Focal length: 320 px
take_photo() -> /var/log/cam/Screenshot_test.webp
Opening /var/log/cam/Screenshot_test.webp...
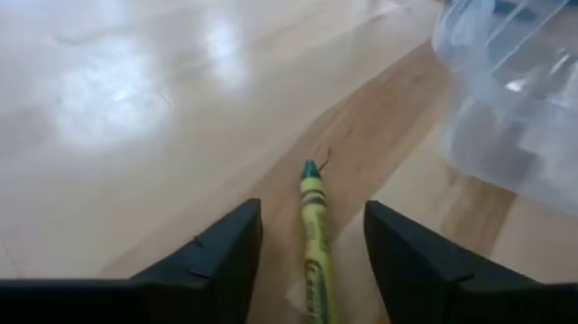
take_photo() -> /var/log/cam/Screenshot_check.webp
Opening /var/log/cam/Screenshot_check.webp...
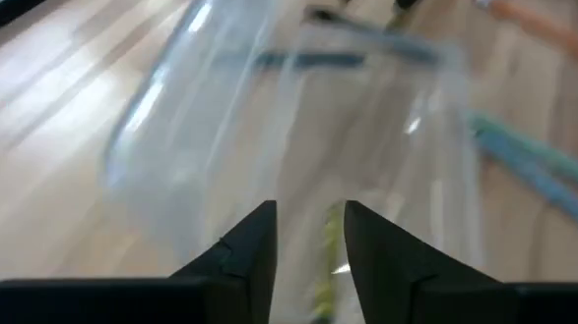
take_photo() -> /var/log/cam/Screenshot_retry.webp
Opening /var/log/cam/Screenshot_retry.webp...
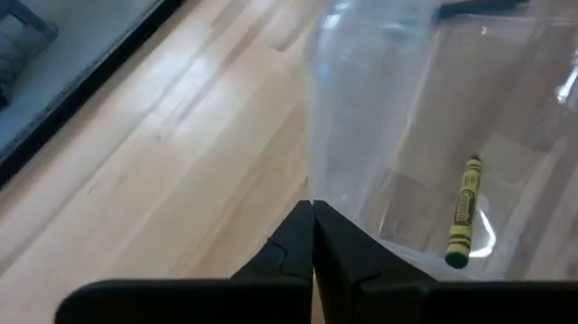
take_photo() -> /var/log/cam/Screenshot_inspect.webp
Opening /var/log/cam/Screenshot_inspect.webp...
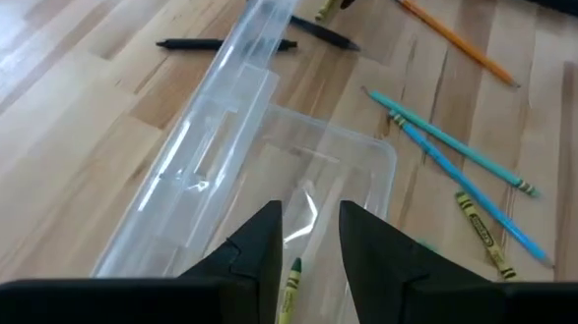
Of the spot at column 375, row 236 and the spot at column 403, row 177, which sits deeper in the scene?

The spot at column 403, row 177

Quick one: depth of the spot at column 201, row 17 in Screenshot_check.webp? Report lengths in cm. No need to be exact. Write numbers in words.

Thirty-three centimetres

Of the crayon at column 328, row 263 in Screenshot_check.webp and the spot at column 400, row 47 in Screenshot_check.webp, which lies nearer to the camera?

The crayon at column 328, row 263 in Screenshot_check.webp

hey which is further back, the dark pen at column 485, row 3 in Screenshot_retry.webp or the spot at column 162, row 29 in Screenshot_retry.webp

The spot at column 162, row 29 in Screenshot_retry.webp

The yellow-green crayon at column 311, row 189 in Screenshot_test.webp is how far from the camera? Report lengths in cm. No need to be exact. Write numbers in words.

Eleven centimetres

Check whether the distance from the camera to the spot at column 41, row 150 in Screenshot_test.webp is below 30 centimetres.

Yes

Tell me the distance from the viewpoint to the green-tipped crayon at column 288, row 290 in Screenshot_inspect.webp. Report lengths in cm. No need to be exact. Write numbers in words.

Twenty-four centimetres

